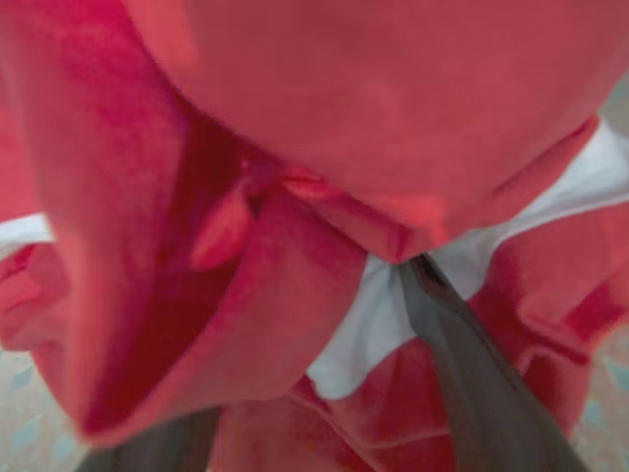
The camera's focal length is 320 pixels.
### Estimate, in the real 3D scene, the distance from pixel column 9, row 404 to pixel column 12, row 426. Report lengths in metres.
0.007 metres

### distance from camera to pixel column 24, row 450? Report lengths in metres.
0.096 metres

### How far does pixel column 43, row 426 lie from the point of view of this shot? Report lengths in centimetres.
10.3 centimetres

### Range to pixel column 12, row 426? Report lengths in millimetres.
99 millimetres

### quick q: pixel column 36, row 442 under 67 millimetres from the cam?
no

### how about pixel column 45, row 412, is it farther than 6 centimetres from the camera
yes

